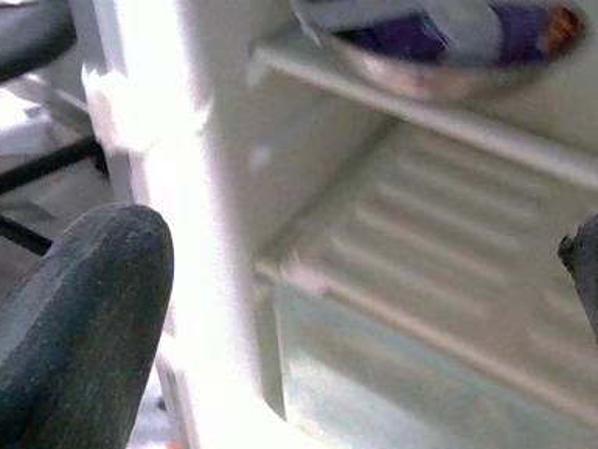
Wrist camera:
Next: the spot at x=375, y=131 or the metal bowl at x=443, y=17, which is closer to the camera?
The metal bowl at x=443, y=17 is the nearer one.

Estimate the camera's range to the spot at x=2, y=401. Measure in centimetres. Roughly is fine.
Maybe 6 cm.

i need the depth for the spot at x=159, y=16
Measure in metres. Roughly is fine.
Roughly 0.28 m.

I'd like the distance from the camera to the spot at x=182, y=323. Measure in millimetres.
The spot at x=182, y=323 sits about 418 mm away.

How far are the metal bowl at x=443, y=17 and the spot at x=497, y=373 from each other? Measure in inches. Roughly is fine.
Best guess: 9 in.

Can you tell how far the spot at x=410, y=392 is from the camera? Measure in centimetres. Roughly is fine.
Estimated at 46 cm.

